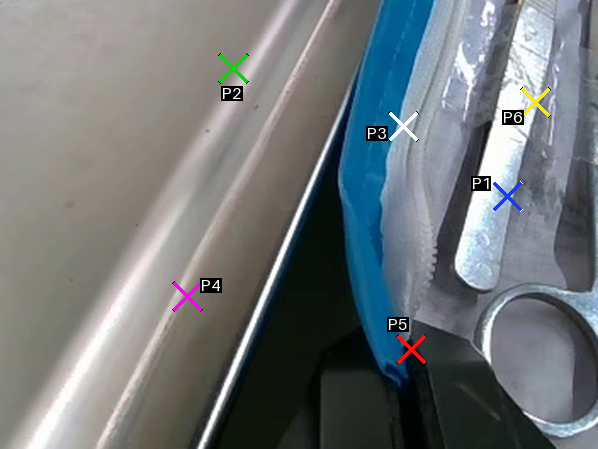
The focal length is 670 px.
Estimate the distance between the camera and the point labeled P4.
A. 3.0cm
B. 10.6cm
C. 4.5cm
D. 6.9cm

B.

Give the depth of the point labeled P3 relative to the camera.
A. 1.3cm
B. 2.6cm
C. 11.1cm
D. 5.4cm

C.

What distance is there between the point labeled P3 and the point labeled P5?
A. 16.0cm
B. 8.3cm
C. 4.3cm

C.

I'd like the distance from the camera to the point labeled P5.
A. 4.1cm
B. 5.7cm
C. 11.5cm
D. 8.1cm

D.

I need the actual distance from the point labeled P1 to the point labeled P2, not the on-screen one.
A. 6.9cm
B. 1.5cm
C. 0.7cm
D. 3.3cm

A.

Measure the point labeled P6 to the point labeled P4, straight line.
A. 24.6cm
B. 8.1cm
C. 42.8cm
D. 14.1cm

B.

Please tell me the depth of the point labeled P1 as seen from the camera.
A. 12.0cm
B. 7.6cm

A.

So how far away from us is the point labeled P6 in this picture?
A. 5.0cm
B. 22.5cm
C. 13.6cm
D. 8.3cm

C.

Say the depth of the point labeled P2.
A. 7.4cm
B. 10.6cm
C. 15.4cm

C.

